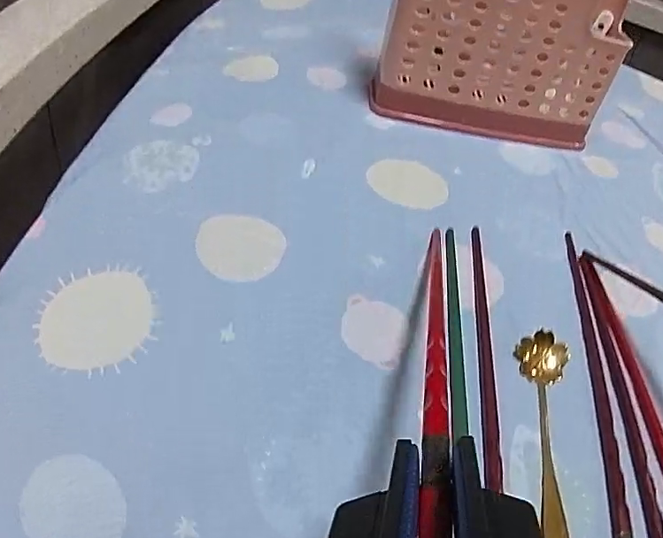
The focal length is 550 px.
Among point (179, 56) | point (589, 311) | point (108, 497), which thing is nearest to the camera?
point (108, 497)

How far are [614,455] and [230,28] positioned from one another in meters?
0.488

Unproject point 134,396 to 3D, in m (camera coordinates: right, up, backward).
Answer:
(-0.088, -0.053, -0.224)

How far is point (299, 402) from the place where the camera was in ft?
0.756

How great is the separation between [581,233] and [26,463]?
0.344 meters

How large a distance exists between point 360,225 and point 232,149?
0.344 feet

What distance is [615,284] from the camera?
30.3 cm

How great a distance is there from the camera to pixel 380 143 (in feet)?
1.238

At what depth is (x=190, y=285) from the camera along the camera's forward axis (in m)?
0.270

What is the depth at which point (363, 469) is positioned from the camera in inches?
8.27

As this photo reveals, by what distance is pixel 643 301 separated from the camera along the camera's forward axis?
29.5 centimetres

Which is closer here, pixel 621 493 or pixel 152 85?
pixel 621 493

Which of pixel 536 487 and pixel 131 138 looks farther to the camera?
pixel 131 138

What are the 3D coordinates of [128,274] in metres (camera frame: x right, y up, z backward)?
(-0.106, -0.001, -0.272)

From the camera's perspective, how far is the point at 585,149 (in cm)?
41.9

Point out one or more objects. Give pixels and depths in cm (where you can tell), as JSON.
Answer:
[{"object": "pink utensil basket", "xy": [496, 42], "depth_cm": 35.6}, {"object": "bright red chopstick", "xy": [433, 348]}, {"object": "blue dotted tablecloth", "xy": [124, 375], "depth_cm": 23.0}, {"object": "dark red chopstick", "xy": [484, 348], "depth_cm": 25.7}, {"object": "gold spoon", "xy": [547, 411], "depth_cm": 23.6}]

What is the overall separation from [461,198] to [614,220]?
0.385ft

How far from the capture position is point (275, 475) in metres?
0.206
